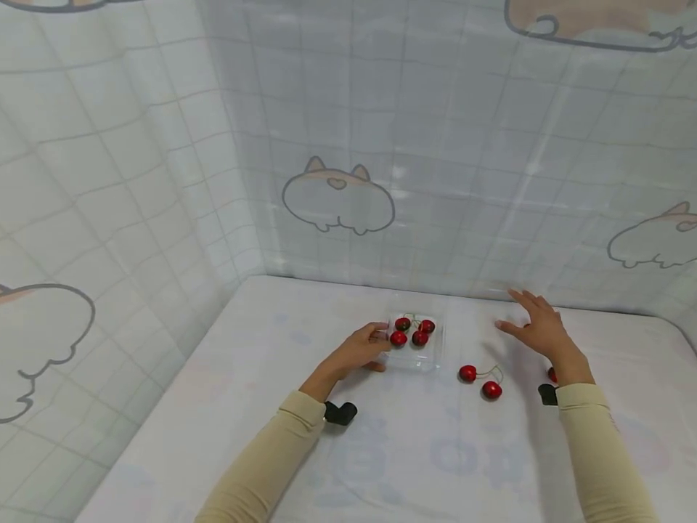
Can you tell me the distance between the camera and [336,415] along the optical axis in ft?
1.68

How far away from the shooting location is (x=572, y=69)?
0.38 metres

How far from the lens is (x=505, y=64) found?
39.9 cm

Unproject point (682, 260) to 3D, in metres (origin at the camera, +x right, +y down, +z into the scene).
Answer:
(0.632, -0.003, 0.544)

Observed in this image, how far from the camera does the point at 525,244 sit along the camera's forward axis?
0.59 m

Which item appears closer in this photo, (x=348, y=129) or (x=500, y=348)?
(x=348, y=129)

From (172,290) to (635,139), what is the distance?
0.78 m

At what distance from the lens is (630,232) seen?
0.53m

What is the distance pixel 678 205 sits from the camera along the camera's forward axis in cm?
46.3

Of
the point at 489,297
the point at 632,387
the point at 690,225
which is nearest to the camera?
the point at 690,225

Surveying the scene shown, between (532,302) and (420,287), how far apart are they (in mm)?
251

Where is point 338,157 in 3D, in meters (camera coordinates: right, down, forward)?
(-0.014, -0.189, 0.566)

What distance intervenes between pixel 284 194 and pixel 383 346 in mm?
359

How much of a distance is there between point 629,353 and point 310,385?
0.62 metres

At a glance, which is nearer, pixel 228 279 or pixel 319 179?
pixel 319 179

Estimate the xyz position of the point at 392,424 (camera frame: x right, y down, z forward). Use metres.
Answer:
(0.072, 0.296, 0.549)

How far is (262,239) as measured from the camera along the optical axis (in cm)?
77.7

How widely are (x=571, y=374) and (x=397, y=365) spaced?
0.977 ft

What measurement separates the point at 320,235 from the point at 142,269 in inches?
11.61

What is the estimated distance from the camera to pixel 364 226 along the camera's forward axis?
66.3cm

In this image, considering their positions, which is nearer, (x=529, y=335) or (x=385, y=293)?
(x=529, y=335)

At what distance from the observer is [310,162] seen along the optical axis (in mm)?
588

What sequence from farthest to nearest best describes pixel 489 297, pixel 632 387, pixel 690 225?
1. pixel 489 297
2. pixel 632 387
3. pixel 690 225
